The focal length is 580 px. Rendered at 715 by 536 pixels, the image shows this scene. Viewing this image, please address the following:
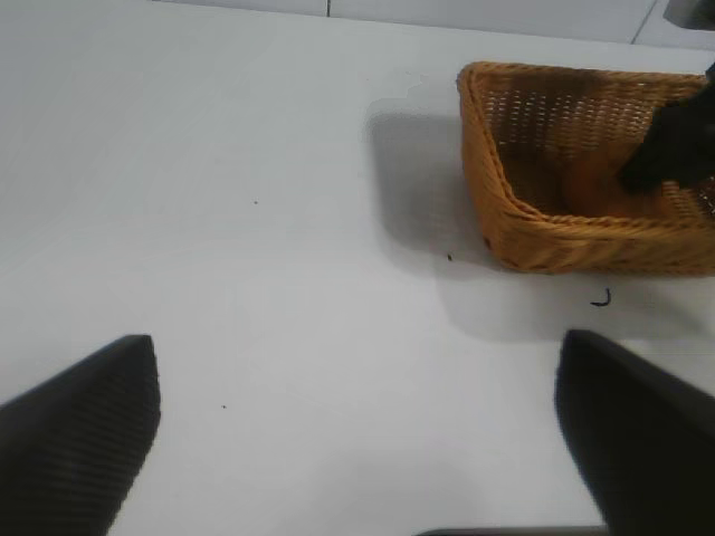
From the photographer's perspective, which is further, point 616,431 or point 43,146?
point 43,146

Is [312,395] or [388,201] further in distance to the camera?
[388,201]

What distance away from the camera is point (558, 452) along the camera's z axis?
379 mm

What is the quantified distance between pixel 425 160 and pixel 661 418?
1.538 feet

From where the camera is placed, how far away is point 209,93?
563 millimetres

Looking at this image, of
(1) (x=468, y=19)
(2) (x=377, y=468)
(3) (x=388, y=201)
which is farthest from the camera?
(1) (x=468, y=19)

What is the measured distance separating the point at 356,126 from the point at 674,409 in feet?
1.64

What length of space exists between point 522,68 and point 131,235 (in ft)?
1.14

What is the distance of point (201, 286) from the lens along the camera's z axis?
16.69 inches

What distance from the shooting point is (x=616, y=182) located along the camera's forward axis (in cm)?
51.3

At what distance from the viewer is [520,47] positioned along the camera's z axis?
686mm

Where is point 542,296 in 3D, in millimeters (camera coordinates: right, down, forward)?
(141, 35, 457)

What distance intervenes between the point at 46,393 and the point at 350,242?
0.38 meters

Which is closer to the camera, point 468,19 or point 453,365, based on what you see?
point 453,365

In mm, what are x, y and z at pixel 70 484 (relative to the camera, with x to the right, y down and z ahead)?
(-45, 36, 90)

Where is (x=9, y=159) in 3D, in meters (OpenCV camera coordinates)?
(-0.292, -0.077, 0.479)

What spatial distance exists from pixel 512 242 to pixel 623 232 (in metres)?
0.07

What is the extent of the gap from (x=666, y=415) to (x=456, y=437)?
0.31 meters

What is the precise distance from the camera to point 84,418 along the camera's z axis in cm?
9.4

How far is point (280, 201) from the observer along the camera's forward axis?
1.598 feet

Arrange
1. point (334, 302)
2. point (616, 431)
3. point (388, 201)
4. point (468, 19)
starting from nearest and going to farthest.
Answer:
1. point (616, 431)
2. point (334, 302)
3. point (388, 201)
4. point (468, 19)

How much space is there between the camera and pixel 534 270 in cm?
44.6

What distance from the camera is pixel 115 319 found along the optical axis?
0.40 meters
